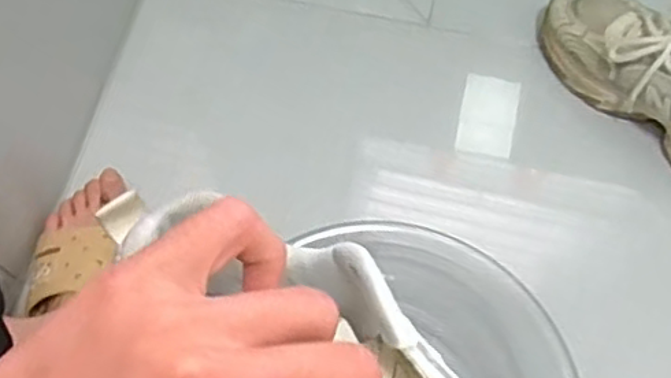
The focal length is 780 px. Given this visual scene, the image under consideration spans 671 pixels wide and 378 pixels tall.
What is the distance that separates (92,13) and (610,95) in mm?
577

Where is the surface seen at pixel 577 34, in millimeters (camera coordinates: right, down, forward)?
(258, -167, 864)

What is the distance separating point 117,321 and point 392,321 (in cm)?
11.2

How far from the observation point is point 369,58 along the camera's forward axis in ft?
3.082

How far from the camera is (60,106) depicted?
84.5cm

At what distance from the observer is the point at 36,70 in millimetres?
803

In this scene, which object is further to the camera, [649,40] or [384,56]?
[384,56]

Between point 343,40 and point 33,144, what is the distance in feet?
1.238

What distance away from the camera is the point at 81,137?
88.0 centimetres

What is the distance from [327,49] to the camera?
36.73 inches

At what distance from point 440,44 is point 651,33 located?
0.231 metres

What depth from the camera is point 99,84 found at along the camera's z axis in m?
0.885

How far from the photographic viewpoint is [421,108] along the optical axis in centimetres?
97.6

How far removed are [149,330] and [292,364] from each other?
38 mm

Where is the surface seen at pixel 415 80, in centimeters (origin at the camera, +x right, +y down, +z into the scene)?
(9.6, -13.4, 96.2)

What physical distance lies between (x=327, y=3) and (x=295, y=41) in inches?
2.40

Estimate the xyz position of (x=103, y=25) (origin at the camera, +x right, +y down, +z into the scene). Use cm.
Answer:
(-27.0, -19.0, 87.7)

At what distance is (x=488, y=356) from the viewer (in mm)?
793

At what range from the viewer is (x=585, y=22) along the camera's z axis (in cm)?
86.8

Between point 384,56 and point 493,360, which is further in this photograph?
point 384,56
